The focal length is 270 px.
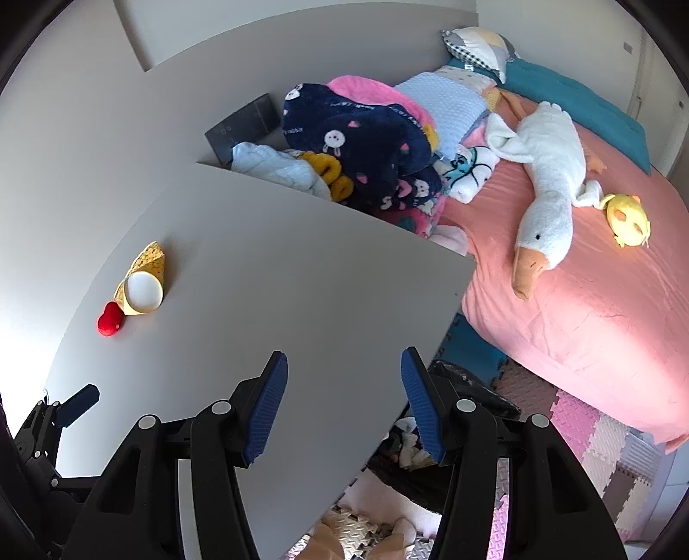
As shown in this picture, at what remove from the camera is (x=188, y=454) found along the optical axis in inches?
2.42

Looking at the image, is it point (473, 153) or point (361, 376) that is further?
point (473, 153)

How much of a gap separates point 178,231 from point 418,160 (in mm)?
387

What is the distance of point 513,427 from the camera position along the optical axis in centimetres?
6.8

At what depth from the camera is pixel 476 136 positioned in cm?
60.8

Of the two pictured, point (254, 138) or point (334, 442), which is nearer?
point (334, 442)

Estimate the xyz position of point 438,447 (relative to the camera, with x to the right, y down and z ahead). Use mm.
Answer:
(28, 47, 65)

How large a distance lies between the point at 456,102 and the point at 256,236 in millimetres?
742

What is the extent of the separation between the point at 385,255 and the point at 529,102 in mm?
1477

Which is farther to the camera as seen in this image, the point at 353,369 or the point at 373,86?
the point at 373,86

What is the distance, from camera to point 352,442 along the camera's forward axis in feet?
0.557

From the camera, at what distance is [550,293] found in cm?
50.2

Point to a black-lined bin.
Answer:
(457, 379)

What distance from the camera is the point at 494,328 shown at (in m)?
0.712

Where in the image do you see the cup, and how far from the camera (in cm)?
[142,280], 23.3 cm

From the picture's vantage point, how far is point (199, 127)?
369 millimetres

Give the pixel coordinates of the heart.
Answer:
(110,321)

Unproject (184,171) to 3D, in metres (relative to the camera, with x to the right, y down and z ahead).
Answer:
(-0.296, -0.219, 0.392)

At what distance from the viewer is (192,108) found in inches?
13.14

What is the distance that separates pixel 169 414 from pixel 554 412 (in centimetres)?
113.7
